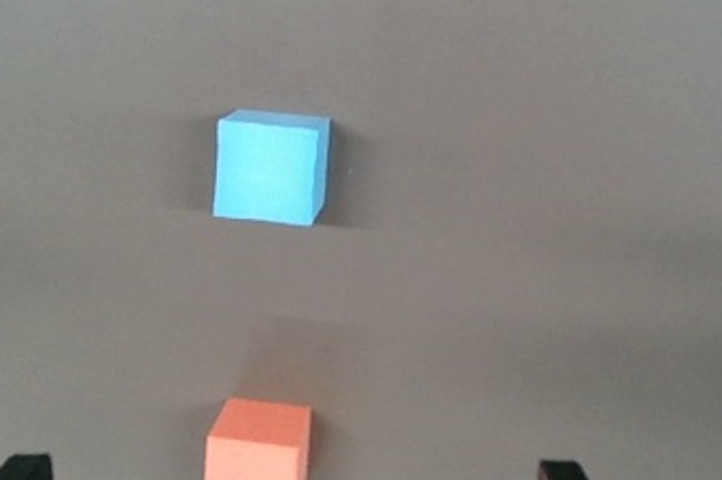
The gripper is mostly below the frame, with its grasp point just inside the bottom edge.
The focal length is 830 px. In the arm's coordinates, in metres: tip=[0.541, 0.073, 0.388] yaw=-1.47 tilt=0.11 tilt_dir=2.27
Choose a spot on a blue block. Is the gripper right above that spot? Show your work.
Blue block: at (270, 153)
Spot straight below the gripper: (388, 164)
Offset right in the image ~ -0.068 m
Offset up in the image ~ 0.017 m
Image right, in the arm's axes = (cos(yaw), sin(yaw)) = (cos(-1.47), sin(-1.47)) = (0.101, -0.995)
Image up, in the arm's axes = (-sin(yaw), cos(yaw)) = (0.995, 0.101)
Move = offset right * image right + offset up * image up = -0.068 * (0.101, -0.995) + 0.017 * (0.995, 0.101) = (0.010, 0.069) m
Target = tip + move = (0.541, 0.073) + (0.010, 0.069) = (0.551, 0.142) m
Length of the move = sqrt(0.010**2 + 0.069**2) = 0.070 m
Lined up (within 0.02 m)? 0.070 >= 0.02, so no
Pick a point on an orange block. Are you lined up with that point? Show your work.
Orange block: at (260, 440)
Spot straight below the gripper: (388, 164)
Offset right in the image ~ -0.085 m
Offset up in the image ~ -0.178 m
Image right, in the arm's axes = (cos(yaw), sin(yaw)) = (cos(-1.47), sin(-1.47)) = (0.101, -0.995)
Image up, in the arm's axes = (-sin(yaw), cos(yaw)) = (0.995, 0.101)
Move = offset right * image right + offset up * image up = -0.085 * (0.101, -0.995) + (-0.178) * (0.995, 0.101) = (-0.186, 0.067) m
Target = tip + move = (0.541, 0.073) + (-0.186, 0.067) = (0.355, 0.140) m
Length of the move = sqrt((-0.186)**2 + 0.067**2) = 0.198 m
Lined up (within 0.02 m)? 0.198 >= 0.02, so no
